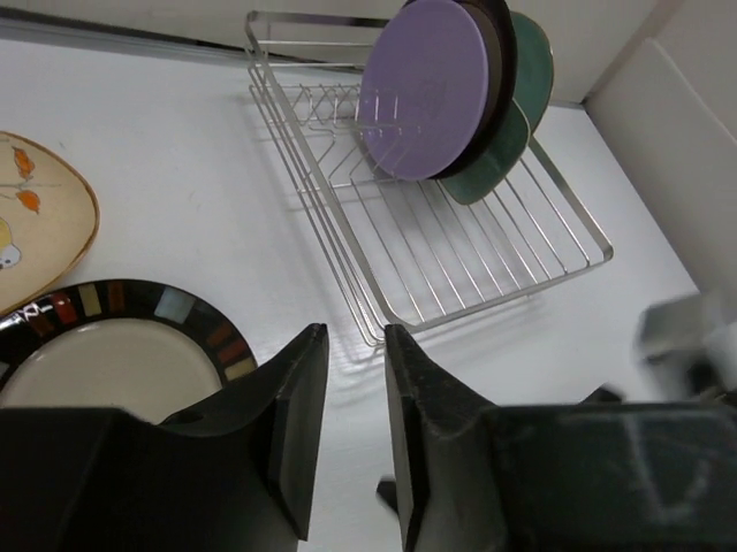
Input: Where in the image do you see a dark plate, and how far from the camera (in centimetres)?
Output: column 498, row 46, 45.2 centimeters
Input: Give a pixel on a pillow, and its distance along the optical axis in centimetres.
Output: not in view
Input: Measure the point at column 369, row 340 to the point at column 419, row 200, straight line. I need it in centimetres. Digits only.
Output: 21.8
